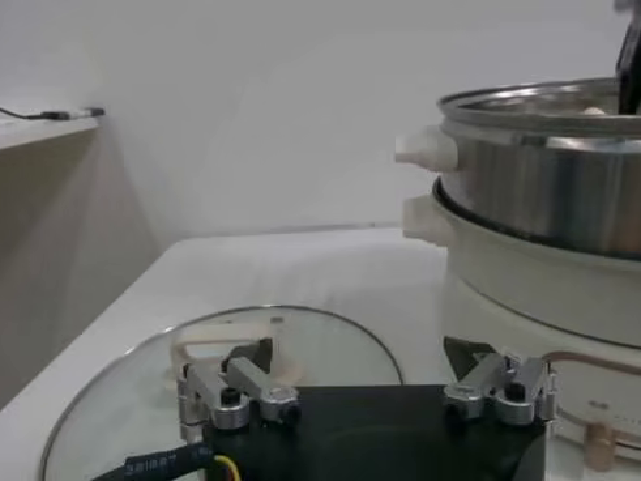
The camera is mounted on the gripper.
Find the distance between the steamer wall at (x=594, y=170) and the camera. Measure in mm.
211 millimeters
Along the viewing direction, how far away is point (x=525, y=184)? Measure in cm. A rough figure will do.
24 centimeters
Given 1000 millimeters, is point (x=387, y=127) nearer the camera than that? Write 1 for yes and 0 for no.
1
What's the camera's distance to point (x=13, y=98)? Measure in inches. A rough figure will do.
27 inches
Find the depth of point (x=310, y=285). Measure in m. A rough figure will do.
0.54 meters
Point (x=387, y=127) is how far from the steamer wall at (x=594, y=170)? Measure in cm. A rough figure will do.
46 centimeters
